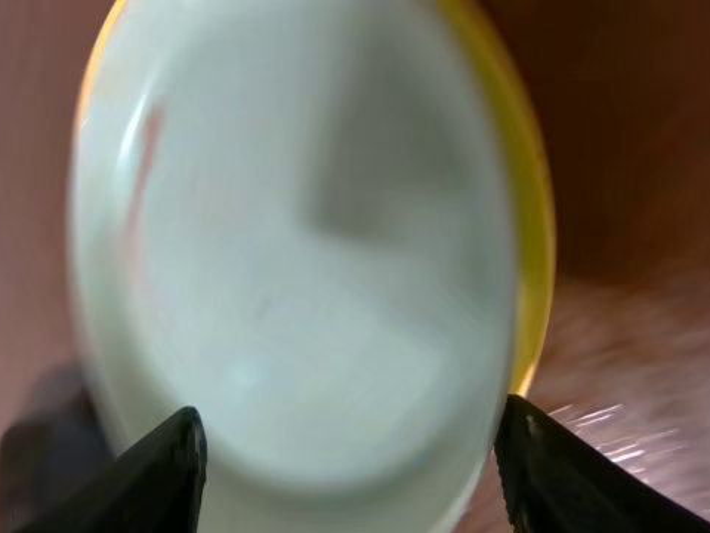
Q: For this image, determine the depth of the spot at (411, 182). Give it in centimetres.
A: About 12.8 centimetres
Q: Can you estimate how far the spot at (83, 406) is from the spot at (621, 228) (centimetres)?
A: About 27.6 centimetres
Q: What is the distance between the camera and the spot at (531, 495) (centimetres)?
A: About 8.1 centimetres
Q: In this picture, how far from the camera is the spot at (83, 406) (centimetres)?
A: About 26.2 centimetres
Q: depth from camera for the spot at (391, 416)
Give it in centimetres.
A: About 14.7 centimetres
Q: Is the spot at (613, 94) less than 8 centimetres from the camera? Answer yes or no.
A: No
